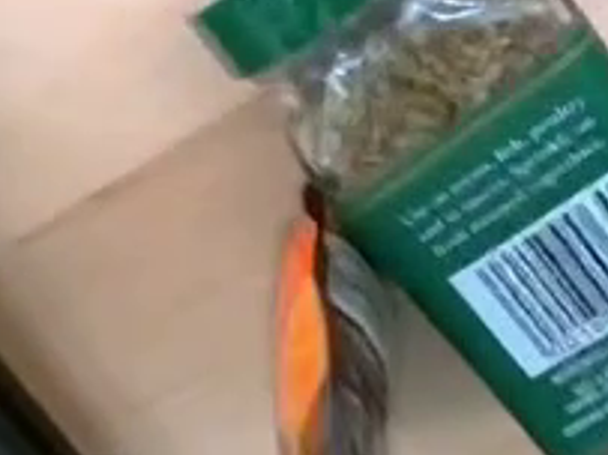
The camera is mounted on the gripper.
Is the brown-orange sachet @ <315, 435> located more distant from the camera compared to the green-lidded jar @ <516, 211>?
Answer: Nope
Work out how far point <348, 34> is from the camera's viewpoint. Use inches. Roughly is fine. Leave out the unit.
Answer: 6
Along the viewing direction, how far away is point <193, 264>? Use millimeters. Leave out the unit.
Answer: 203
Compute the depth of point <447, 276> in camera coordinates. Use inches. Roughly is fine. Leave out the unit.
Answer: 6
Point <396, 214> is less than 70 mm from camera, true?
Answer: Nope
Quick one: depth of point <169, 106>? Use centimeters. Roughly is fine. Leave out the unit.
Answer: 19
